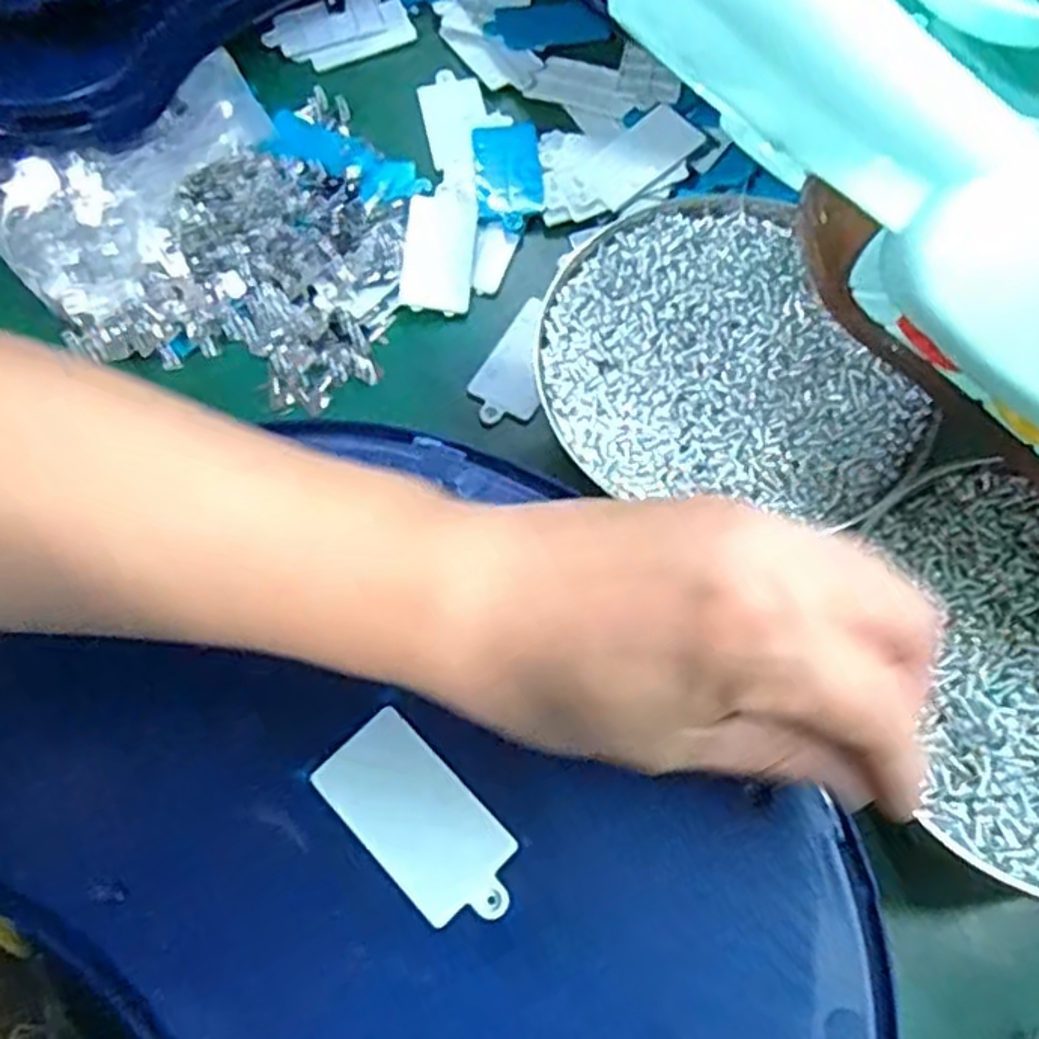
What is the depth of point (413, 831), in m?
0.265
